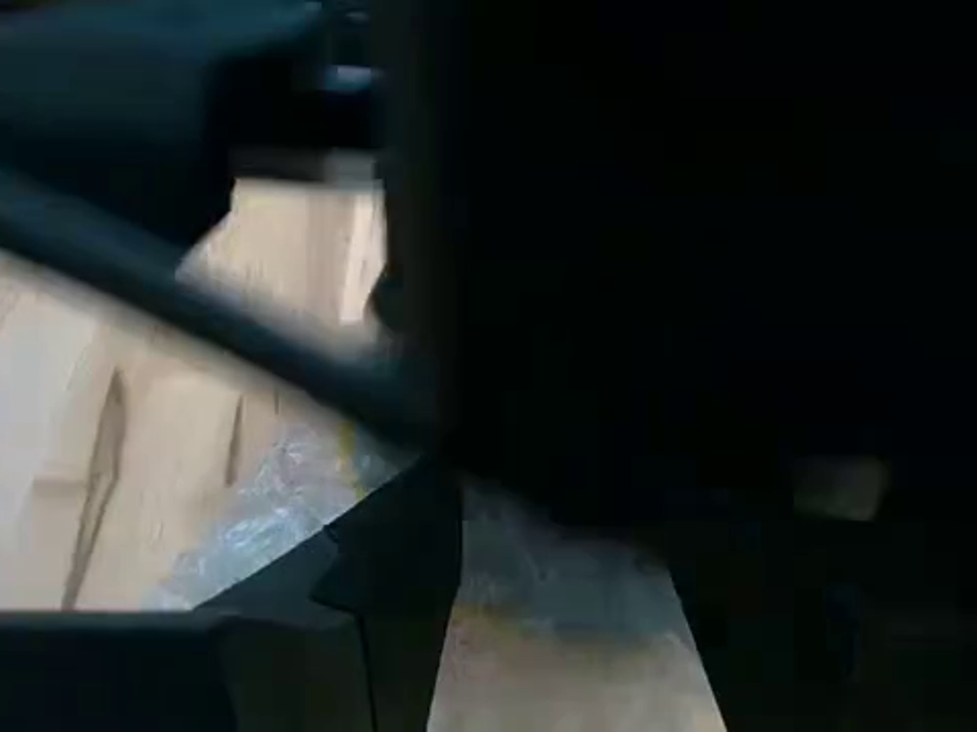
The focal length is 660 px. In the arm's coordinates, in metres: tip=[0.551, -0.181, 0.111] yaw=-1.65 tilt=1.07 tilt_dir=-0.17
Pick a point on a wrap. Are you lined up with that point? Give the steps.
Wrap: pixel (290, 507)
Where the gripper would land if it went straight down: (567, 489)
Gap right in the picture ≈ -0.064 m
Gap up in the picture ≈ 0.049 m (as if seen from straight overhead; perspective puts the point's pixel below the landing spot)
Picture right, in the arm's axes = (cos(yaw), sin(yaw)) = (cos(-1.65), sin(-1.65)) = (-0.079, -0.997)
Picture up, in the arm's axes = (-sin(yaw), cos(yaw)) = (0.997, -0.079)
Move = gap right × picture right + gap up × picture up = -0.064 × (-0.079, -0.997) + 0.049 × (0.997, -0.079) = (0.054, 0.060) m
New position = tip + move = (0.551, -0.181) + (0.054, 0.060) = (0.605, -0.121) m
Length of the move = √(0.054² + 0.060²) = 0.081 m
Lined up (within 0.02 m)? 0.081 ≥ 0.02, so no
